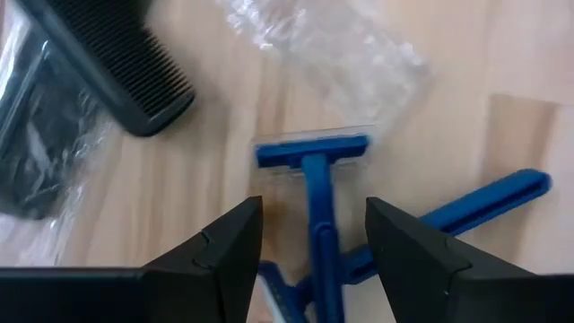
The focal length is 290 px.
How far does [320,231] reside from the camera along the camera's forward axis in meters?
0.097

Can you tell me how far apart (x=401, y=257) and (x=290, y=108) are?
63 mm

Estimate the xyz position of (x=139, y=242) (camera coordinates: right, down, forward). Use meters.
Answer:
(-0.054, 0.028, 0.103)

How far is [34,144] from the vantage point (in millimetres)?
97

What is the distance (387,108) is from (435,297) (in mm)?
71

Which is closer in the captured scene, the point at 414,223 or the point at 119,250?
the point at 414,223

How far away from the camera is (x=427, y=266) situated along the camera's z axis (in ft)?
0.219

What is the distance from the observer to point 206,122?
10.5cm

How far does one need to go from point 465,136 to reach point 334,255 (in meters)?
0.073

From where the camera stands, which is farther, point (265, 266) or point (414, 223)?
point (265, 266)

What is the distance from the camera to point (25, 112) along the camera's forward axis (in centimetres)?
9.6

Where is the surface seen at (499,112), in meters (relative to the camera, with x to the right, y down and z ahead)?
(0.087, -0.021, 0.119)

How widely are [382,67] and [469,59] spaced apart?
0.038 metres

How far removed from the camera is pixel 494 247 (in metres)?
0.121

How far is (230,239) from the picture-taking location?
0.072m

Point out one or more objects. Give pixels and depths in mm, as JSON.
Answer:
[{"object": "blue razor", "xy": [313, 176], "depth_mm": 102}, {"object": "black comb", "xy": [117, 54], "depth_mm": 96}]

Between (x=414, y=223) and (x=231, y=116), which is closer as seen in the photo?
(x=414, y=223)

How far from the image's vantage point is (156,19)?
0.101m
